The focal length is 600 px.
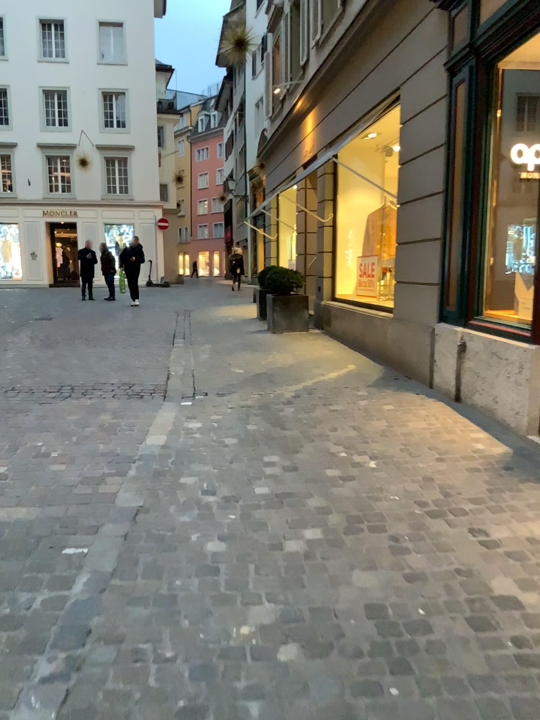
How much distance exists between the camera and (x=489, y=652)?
1.87 m

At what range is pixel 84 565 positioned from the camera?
2.40 metres

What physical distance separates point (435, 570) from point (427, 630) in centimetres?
40

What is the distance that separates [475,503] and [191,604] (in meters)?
1.55

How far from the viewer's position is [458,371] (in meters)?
4.87

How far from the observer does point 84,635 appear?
6.42 feet

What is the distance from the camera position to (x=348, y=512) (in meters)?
2.89

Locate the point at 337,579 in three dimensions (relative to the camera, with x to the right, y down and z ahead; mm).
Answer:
(264, 873, 2299)

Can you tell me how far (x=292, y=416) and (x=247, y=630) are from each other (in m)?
2.63

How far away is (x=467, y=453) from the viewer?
12.1 feet

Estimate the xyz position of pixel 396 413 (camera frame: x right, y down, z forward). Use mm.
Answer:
(983, 472, 4609)

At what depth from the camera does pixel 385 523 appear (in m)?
2.77

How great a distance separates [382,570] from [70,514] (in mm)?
1474

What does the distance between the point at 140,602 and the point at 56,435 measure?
2131 millimetres

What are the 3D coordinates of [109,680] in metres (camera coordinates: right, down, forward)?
(-0.46, 0.96, 1.75)

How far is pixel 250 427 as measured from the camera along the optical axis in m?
4.30

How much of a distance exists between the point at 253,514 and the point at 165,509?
0.43 metres

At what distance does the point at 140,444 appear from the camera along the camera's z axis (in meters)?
3.90
